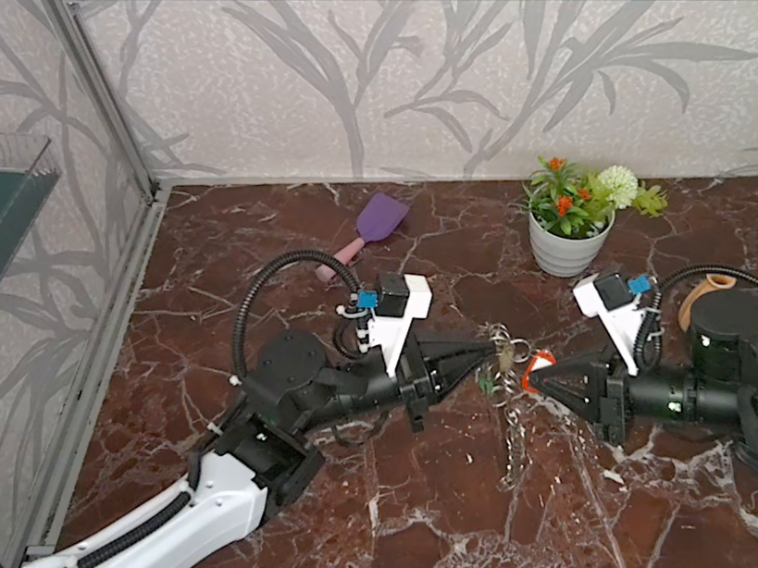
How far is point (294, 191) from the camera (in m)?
1.218
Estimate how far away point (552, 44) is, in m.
1.069
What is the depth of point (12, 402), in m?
0.903
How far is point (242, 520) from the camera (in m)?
0.560
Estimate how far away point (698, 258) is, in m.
1.133
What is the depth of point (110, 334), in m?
1.058
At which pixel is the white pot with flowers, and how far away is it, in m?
(570, 216), 0.993 m
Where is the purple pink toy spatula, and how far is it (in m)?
(380, 216), 1.175 m
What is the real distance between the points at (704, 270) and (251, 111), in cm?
81.8
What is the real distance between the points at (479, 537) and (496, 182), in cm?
62.1
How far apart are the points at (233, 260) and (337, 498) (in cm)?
44.7
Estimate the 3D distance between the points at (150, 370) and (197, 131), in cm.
42.3
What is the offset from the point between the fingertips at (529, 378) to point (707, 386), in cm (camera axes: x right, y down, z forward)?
13.9, -1.1, -8.9
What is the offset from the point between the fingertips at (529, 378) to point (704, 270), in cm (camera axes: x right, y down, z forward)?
15.0, -10.8, -5.3
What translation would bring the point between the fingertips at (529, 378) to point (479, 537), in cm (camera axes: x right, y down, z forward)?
-3.9, 23.2, 18.0
